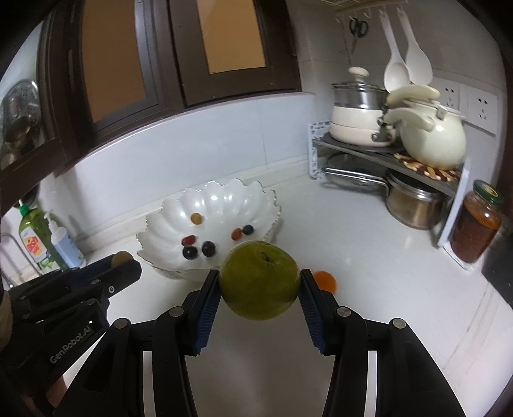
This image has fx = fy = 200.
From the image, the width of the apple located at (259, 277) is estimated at 0.045 m.
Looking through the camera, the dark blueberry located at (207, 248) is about 0.340 m away.
